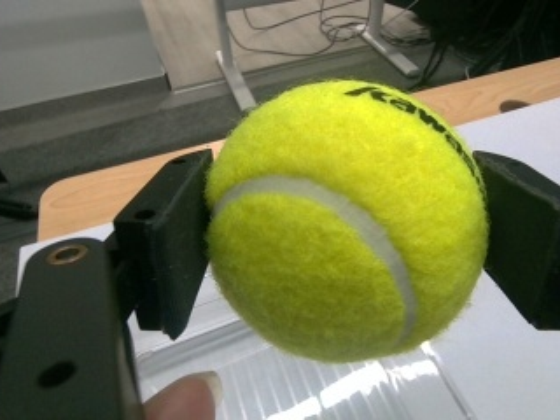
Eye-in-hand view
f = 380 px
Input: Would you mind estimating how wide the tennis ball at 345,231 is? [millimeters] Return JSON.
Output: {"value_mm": 68}
